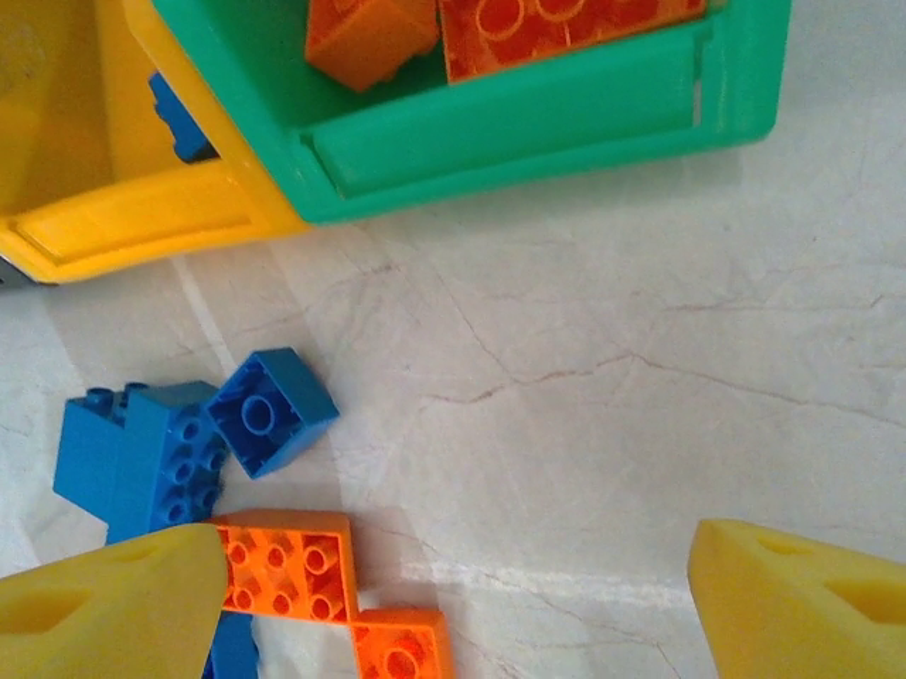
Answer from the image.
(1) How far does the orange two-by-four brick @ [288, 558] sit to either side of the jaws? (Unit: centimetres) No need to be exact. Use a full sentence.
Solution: Relative to the jaws, the side-to-side position of the orange two-by-four brick @ [288, 558] is 5 cm to the left.
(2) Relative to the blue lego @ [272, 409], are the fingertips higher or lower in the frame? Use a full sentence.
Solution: In the frame, the fingertips appear lower than the blue lego @ [272, 409].
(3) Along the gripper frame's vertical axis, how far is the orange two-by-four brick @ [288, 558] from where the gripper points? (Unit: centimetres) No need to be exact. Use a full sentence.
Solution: The up/down offset of the orange two-by-four brick @ [288, 558] from the tool axis, in the tool frame, is 7 cm down.
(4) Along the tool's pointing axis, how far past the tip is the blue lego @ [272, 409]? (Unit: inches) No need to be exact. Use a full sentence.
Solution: Only counting the approach direction, the blue lego @ [272, 409] is forward of the fingertip plane by 3 in.
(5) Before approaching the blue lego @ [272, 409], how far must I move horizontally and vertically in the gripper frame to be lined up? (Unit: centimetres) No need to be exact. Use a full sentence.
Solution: Aligning the claw with the blue lego @ [272, 409] in gripper coordinates takes 6 cm to the left and 3 cm down.
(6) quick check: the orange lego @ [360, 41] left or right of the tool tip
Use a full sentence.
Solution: The lateral correction needed for the orange lego @ [360, 41] is to the left.
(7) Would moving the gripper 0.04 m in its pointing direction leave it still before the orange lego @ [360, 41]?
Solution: Yes.
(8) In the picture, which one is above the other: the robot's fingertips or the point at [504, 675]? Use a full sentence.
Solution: The robot's fingertips appear above the point at [504, 675] in the picture.
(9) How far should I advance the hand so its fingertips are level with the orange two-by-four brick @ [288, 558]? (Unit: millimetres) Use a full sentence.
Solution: The approach-axis offset between the TCP and the orange two-by-four brick @ [288, 558] is 65 mm.
